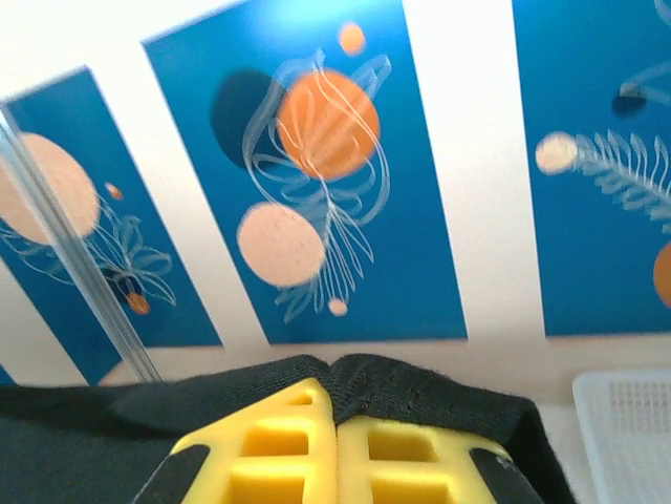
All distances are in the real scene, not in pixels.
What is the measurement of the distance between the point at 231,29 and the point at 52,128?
44.8 cm

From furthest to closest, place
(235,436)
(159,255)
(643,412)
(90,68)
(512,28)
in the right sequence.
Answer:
(159,255) > (90,68) > (643,412) > (512,28) > (235,436)

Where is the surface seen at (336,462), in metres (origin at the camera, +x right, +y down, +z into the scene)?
(0.000, 0.031, 0.060)

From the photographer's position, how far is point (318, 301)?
792 millimetres

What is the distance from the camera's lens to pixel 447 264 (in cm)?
67.0

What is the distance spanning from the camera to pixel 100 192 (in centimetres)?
83.5

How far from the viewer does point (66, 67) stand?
2.361 ft

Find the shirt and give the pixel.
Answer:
(419,391)

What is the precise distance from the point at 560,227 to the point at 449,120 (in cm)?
22.3

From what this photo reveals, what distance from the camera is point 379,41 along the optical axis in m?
0.55

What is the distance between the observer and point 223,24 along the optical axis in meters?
0.60

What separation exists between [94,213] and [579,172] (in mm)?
896

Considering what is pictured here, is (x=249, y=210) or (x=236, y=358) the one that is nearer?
(x=249, y=210)

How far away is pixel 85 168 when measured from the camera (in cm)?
81.6

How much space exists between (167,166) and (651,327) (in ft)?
2.76

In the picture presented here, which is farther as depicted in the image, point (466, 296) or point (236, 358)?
point (236, 358)

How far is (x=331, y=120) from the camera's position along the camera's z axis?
61.9 cm

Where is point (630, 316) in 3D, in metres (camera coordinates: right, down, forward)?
(0.450, 0.097, 0.617)
